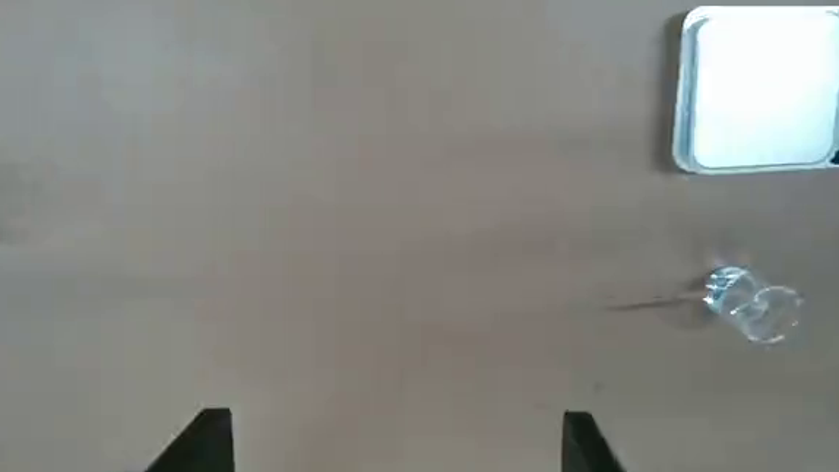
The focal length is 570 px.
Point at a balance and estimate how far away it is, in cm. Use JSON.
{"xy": [778, 89], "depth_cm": 51.3}
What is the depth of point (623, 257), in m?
0.576
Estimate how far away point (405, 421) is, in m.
0.602
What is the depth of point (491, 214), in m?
0.553
